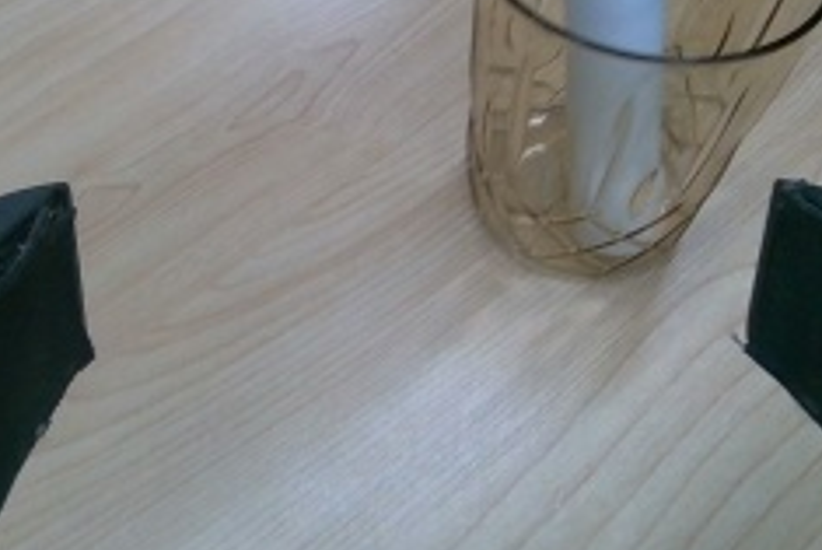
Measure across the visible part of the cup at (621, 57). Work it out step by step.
Real size ≈ 6.9 cm
Endpoints: (472, 51), (793, 64)
Apparent size = √((793 − 472)² + (64 − 51)²) = 321 px
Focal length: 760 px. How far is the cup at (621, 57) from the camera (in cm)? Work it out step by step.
Depth = focal length × real size / apparent size = 760 × 6.9 / 321 = 16.3 cm
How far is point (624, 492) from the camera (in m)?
0.196
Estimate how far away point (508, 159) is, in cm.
20.2
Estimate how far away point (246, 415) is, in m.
0.216
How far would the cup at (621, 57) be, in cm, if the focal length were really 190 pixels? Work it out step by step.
Depth = focal length × real size / apparent size = 190 × 6.9 / 321 = 4.1 cm
